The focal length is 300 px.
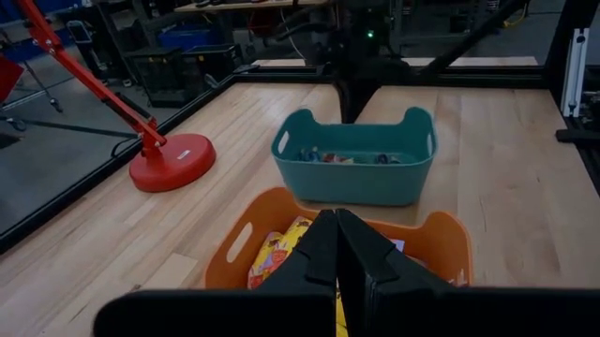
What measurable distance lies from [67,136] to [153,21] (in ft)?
4.81

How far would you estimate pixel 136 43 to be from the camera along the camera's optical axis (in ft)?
11.35

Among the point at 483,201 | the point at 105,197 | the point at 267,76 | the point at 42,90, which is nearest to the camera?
the point at 483,201

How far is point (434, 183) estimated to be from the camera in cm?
41.9

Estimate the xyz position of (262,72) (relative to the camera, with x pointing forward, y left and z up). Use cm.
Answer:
(86.1, 11.1, 28.0)

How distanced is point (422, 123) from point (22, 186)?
2.84 metres

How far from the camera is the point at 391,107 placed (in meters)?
0.61

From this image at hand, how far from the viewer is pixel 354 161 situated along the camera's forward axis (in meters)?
0.46

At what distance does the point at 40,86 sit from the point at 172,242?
13.794 feet

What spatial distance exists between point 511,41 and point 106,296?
3709 millimetres

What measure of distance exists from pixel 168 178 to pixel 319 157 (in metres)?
0.24

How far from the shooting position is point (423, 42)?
263.6 cm

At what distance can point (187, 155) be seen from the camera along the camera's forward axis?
0.52 m

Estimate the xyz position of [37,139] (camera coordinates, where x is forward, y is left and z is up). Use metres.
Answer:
(2.849, 2.514, 0.306)

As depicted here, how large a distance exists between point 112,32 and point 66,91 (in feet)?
4.31

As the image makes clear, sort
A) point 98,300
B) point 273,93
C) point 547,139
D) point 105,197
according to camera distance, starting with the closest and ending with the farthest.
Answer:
point 98,300 < point 547,139 < point 105,197 < point 273,93

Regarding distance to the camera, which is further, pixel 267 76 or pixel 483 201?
pixel 267 76

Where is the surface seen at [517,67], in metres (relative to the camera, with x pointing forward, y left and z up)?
(0.631, -0.454, 0.218)

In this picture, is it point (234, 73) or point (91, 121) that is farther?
point (91, 121)

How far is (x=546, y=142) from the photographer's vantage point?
0.45 m

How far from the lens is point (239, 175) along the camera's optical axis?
499 mm

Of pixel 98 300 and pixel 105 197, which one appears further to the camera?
pixel 105 197

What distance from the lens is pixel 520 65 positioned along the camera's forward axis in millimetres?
661
